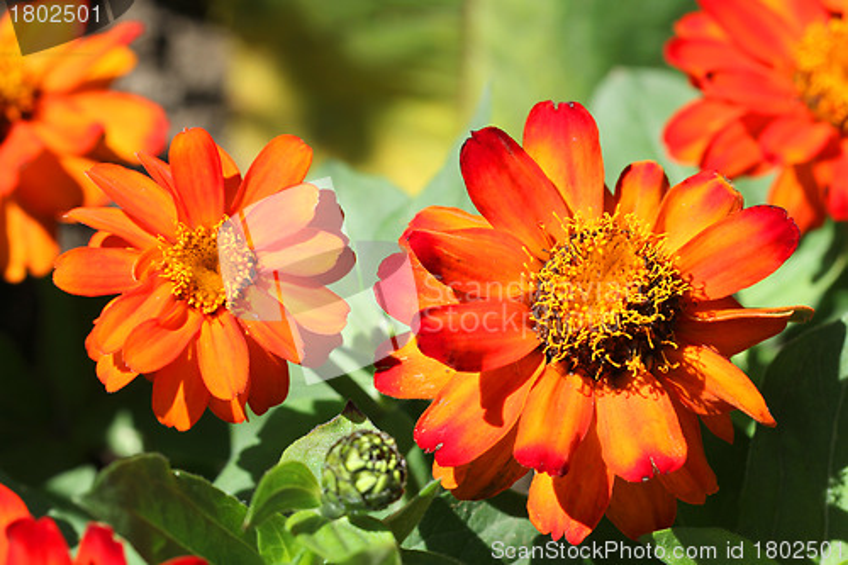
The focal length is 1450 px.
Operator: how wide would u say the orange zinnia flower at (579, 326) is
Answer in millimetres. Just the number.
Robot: 52
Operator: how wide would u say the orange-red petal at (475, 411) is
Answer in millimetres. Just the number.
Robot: 9
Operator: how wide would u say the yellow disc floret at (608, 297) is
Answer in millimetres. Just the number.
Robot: 18
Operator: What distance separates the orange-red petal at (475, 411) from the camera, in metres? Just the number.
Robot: 0.175
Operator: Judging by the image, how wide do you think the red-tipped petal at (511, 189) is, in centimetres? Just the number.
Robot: 0.9
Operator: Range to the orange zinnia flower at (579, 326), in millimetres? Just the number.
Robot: 177
